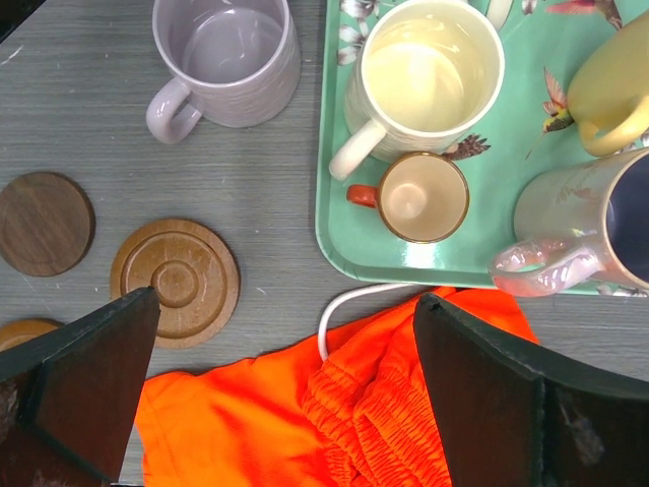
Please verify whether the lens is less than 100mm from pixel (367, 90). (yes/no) No
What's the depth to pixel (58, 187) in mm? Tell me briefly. About 357mm from the camera.
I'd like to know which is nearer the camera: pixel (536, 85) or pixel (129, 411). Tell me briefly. The closer one is pixel (129, 411).
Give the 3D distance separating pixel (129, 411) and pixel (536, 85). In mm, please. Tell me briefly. Around 385mm, point to point.
